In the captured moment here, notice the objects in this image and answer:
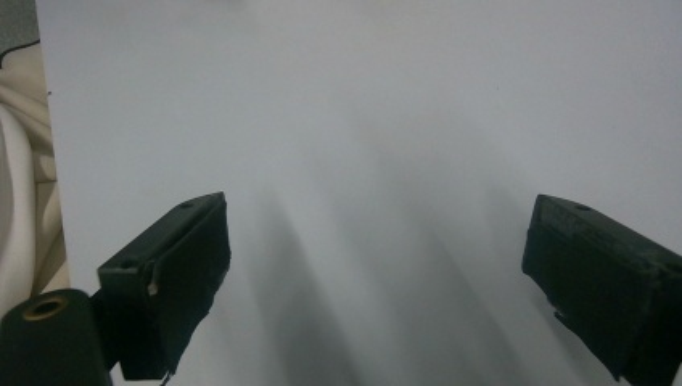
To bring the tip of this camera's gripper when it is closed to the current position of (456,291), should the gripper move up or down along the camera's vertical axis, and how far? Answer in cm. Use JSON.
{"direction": "down", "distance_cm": 2.7}

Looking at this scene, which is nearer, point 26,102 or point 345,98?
point 345,98

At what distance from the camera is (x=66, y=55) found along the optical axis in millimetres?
189

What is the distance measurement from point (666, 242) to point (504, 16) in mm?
127

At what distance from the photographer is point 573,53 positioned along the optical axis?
16.5cm

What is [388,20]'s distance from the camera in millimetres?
184

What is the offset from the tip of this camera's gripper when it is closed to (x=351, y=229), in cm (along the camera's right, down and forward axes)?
(-0.5, 0.7, 1.8)

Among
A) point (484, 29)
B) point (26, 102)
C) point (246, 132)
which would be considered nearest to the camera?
point (246, 132)

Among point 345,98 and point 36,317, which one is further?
point 345,98

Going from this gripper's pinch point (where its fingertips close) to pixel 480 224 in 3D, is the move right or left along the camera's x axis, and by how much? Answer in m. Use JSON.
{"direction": "right", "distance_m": 0.042}

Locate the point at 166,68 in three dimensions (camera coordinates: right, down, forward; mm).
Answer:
(-89, -64, 178)

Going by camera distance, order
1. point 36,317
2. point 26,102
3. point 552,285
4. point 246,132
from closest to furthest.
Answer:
point 36,317, point 552,285, point 246,132, point 26,102

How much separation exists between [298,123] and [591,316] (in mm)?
123

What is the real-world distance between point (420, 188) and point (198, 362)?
9.8 cm

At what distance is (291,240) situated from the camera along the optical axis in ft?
0.425

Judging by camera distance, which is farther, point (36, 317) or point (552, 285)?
point (552, 285)

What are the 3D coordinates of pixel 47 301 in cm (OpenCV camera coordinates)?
(-5.1, 1.9, 6.0)

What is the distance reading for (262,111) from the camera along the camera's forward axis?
0.160m

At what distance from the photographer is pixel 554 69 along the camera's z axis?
0.161 metres

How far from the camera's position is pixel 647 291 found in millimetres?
58

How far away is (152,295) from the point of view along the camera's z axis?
6.0 cm

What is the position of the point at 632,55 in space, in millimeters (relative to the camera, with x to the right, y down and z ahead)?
(136, -64, 162)

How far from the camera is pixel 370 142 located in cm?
14.8

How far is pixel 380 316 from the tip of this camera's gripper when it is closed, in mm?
35

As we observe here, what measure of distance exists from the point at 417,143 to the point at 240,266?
8.5 cm

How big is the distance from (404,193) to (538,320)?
0.200 feet
